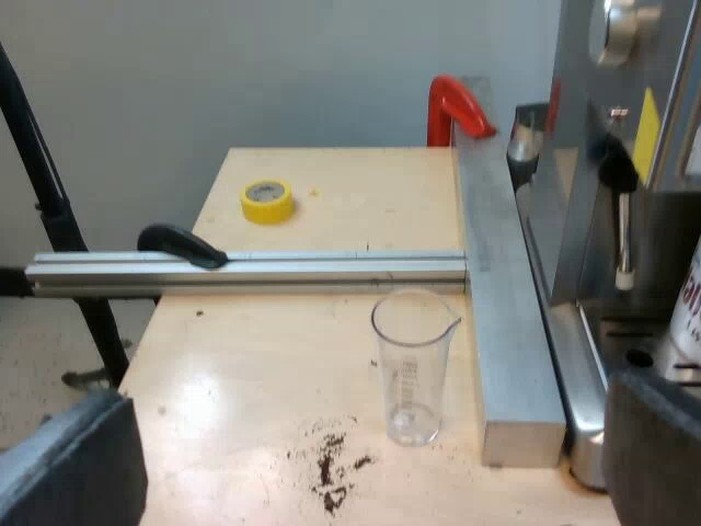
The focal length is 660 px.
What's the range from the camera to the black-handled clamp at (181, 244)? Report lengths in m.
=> 0.624 m.
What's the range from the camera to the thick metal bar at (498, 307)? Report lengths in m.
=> 0.517 m.
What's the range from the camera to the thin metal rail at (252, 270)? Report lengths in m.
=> 0.615 m.
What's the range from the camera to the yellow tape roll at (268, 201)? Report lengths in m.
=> 0.703 m.
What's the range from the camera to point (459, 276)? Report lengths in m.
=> 0.588 m.
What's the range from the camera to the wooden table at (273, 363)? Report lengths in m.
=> 0.552 m.
